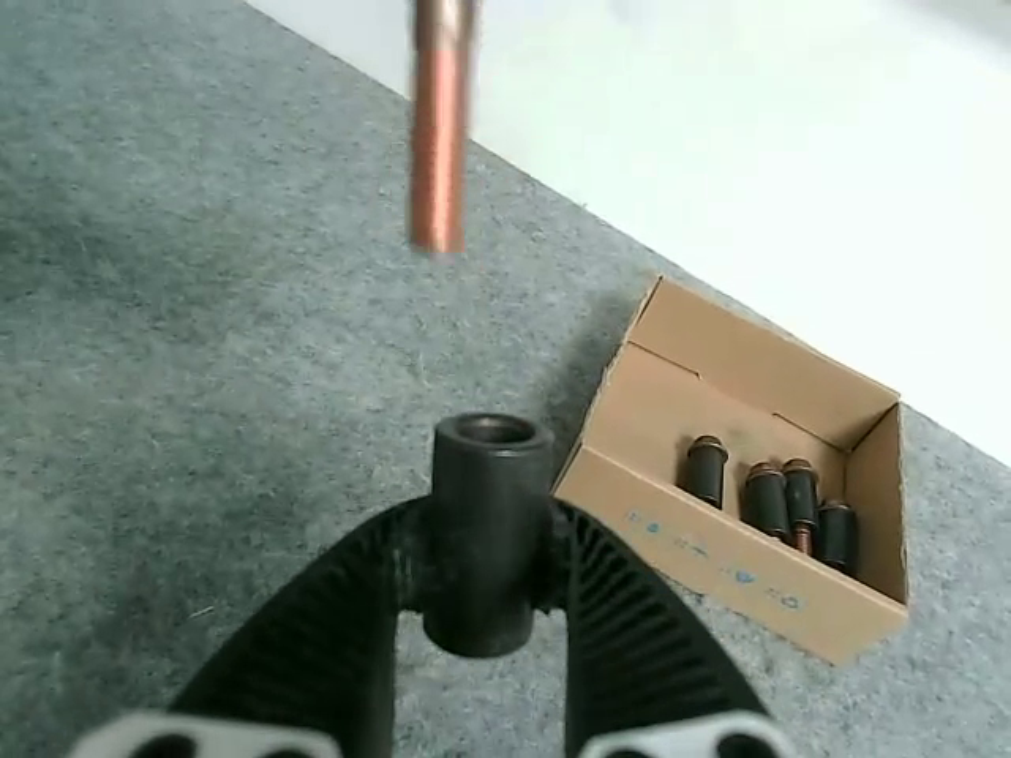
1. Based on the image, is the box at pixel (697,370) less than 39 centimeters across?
yes
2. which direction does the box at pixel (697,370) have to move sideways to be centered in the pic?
left
